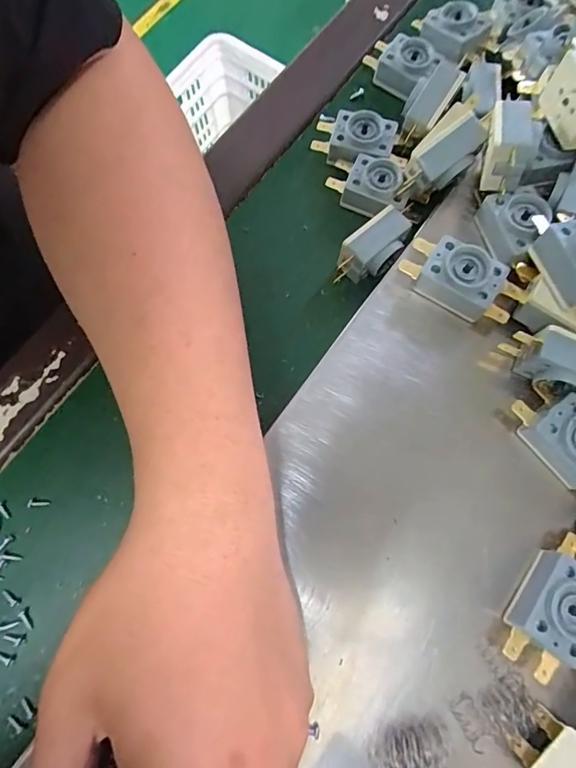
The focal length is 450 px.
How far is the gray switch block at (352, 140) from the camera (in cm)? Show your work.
Edge pixels: (317, 129), (398, 125)
Real size ≈ 4.9 cm
Apparent size = √((398 - 317)² + (129 - 125)²) = 81 px
Distance = focal length × real size / apparent size = 450 × 4.9 / 81 = 27.2 cm
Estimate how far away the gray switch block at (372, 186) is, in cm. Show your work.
Edge pixels: (325, 183), (402, 182)
Real size ≈ 4.5 cm
Apparent size = √((402 - 325)² + (183 - 182)²) = 77 px
Distance = focal length × real size / apparent size = 450 × 4.5 / 77 = 26.3 cm
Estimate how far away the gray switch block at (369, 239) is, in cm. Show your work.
Edge pixels: (401, 212), (339, 277)
Real size ≈ 5.0 cm
Apparent size = √((401 - 339)² + (277 - 212)²) = 90 px
Distance = focal length × real size / apparent size = 450 × 5.0 / 90 = 25.0 cm
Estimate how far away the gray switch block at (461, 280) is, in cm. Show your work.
Edge pixels: (413, 239), (521, 301)
Real size ≈ 6.1 cm
Apparent size = √((521 - 413)² + (301 - 239)²) = 125 px
Distance = focal length × real size / apparent size = 450 × 6.1 / 125 = 22.0 cm
